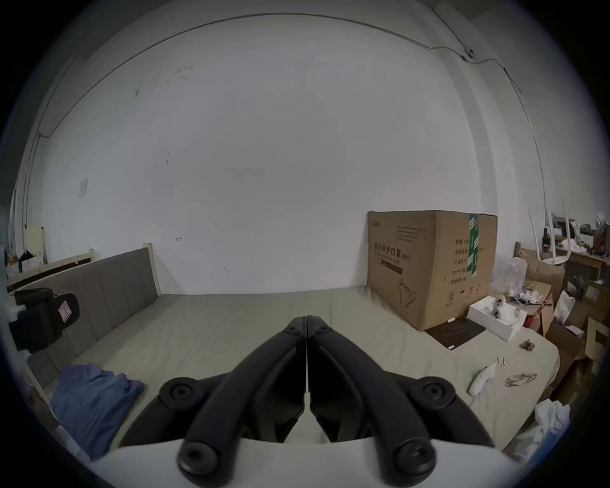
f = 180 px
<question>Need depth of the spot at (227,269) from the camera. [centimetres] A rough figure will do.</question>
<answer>107 centimetres</answer>
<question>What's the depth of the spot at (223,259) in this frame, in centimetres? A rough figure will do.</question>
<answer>106 centimetres</answer>
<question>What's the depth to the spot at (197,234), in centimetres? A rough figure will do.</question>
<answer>102 centimetres</answer>
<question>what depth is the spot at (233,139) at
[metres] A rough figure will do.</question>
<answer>0.96 metres</answer>
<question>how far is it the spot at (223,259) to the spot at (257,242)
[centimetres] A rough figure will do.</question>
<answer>25 centimetres</answer>
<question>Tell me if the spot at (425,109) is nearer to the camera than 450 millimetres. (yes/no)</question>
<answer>no</answer>
